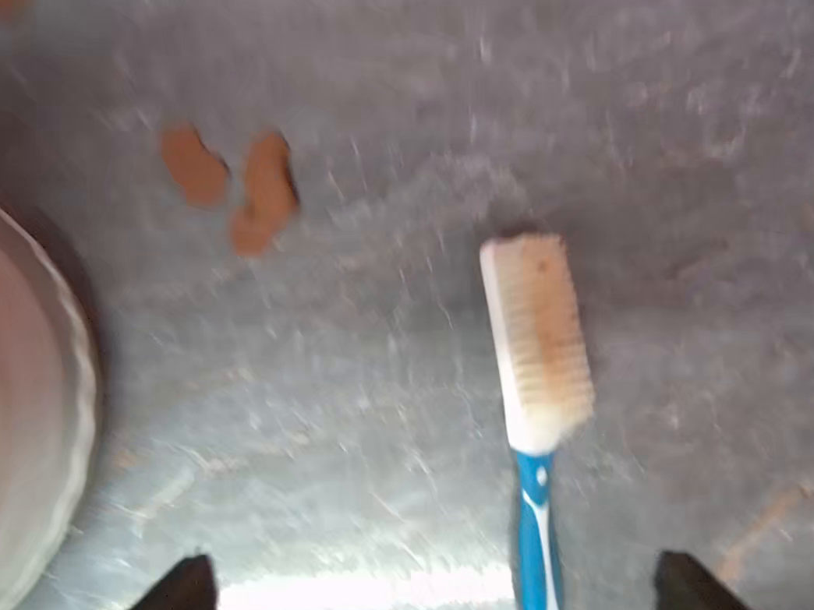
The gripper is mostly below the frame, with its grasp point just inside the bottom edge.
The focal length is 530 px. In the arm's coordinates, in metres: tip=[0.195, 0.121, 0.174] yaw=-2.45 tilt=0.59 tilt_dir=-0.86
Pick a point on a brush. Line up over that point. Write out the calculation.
Brush: pixel (526, 274)
Going straight down, the gripper lands at: (434, 448)
Gap right in the picture ≈ 0.041 m
Gap up in the picture ≈ 0.076 m
Picture right, in the arm's axes = (cos(yaw), sin(yaw)) = (cos(-2.45), sin(-2.45)) = (-0.770, -0.638)
Picture up, in the arm's axes = (-sin(yaw), cos(yaw)) = (0.638, -0.770)
Move = gap right × picture right + gap up × picture up = 0.041 × (-0.770, -0.638) + 0.076 × (0.638, -0.770) = (0.017, -0.085) m
Target = tip + move = (0.195, 0.121) + (0.017, -0.085) = (0.212, 0.036) m
Distance to move = √(0.017² + (-0.085)²) = 0.087 m
Already lined up (within 0.02 m)? 0.087 ≥ 0.02, so no
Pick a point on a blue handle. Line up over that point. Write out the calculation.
Blue handle: pixel (537, 466)
Going straight down, the gripper lands at: (434, 448)
Gap right in the picture ≈ 0.049 m
Gap up in the picture ≈ -0.007 m
Picture right, in the arm's axes = (cos(yaw), sin(yaw)) = (cos(-2.45), sin(-2.45)) = (-0.770, -0.638)
Picture up, in the arm's axes = (-sin(yaw), cos(yaw)) = (0.638, -0.770)
Move = gap right × picture right + gap up × picture up = 0.049 × (-0.770, -0.638) + (-0.007) × (0.638, -0.770) = (-0.042, -0.026) m
Target = tip + move = (0.195, 0.121) + (-0.042, -0.026) = (0.153, 0.095) m
Distance to move = √((-0.042)² + (-0.026)²) = 0.049 m
Already lined up (within 0.02 m)? 0.049 ≥ 0.02, so no
